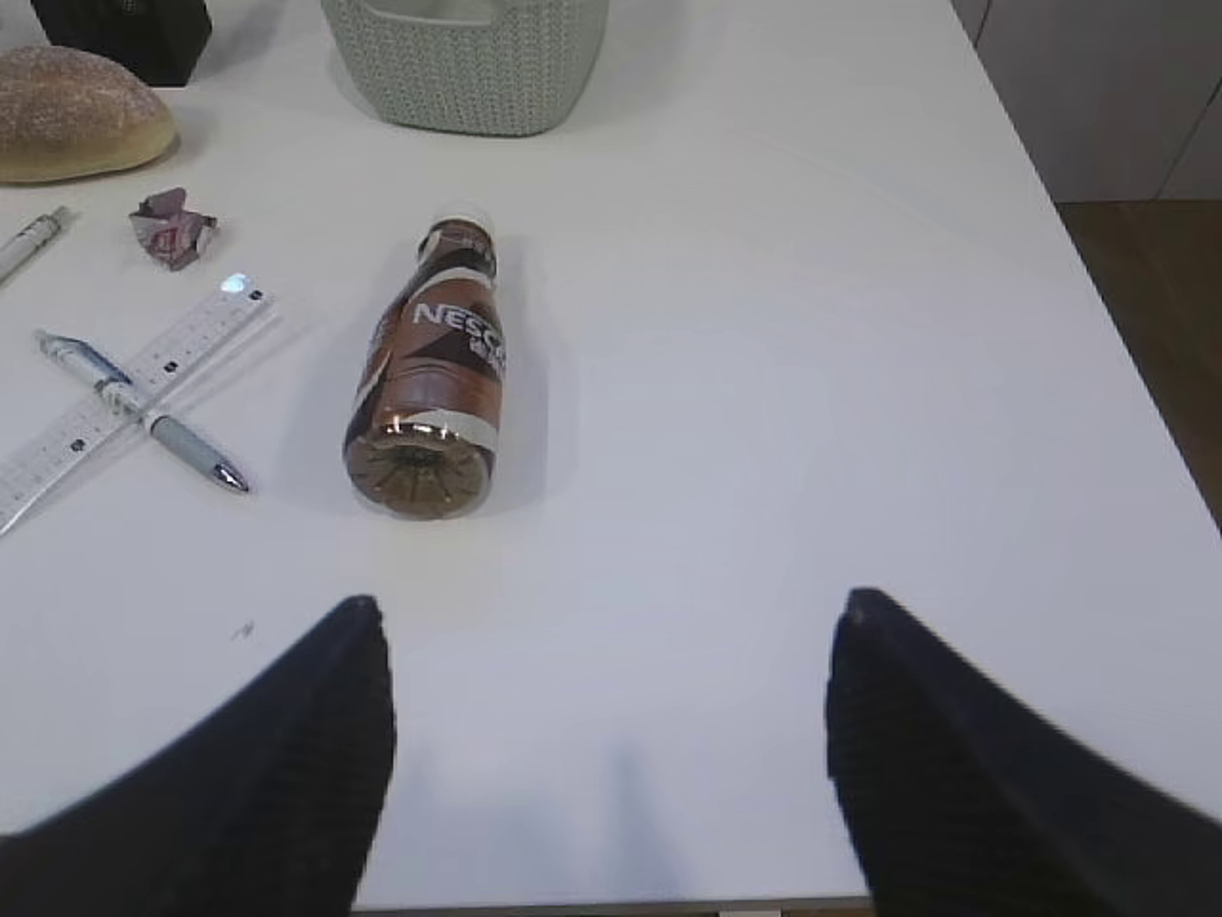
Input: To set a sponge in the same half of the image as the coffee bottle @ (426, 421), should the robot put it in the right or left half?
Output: Left.
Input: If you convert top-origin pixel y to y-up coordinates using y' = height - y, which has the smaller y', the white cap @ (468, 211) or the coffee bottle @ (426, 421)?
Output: The coffee bottle.
